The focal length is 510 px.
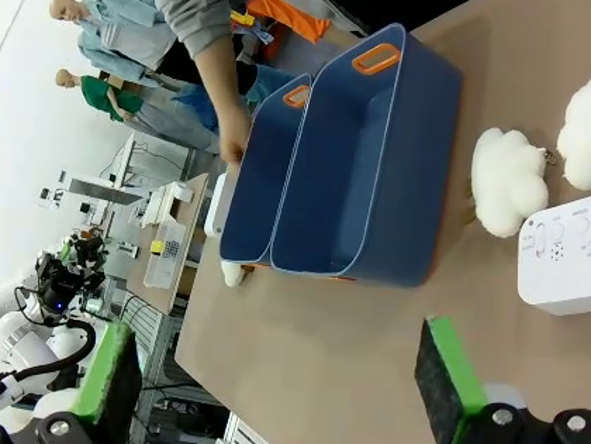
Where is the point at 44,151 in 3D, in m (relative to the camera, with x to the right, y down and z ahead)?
(-2.286, -0.627, 4.245)

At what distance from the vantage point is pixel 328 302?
65.3 cm

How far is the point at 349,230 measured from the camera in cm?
65.2

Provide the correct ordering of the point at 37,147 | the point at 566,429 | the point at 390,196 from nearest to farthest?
the point at 566,429 < the point at 390,196 < the point at 37,147

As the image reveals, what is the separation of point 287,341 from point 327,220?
0.18 meters

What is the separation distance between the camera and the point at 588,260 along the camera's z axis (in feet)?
0.99

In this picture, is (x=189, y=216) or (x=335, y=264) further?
(x=189, y=216)

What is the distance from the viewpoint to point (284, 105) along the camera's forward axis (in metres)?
0.82

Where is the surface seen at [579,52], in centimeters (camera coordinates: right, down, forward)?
(26.2, -14.9, 40.0)

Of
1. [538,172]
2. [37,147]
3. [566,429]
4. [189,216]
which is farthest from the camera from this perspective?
[37,147]

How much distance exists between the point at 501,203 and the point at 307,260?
0.30m

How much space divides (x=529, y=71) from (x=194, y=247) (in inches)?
72.63

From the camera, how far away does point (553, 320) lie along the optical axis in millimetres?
362

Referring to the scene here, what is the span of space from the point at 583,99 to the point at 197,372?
0.85 metres

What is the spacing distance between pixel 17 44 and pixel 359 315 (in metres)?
4.66

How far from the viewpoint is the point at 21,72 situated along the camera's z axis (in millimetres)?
4067

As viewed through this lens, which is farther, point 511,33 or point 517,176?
point 511,33

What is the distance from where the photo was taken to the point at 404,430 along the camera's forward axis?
0.46 metres

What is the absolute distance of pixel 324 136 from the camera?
0.66 metres

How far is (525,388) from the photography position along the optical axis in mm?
362

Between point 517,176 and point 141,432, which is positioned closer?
point 517,176

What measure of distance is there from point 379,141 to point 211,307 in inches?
21.11

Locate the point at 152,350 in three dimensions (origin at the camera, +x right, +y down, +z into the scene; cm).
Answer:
(-64.6, 59.2, 223.1)
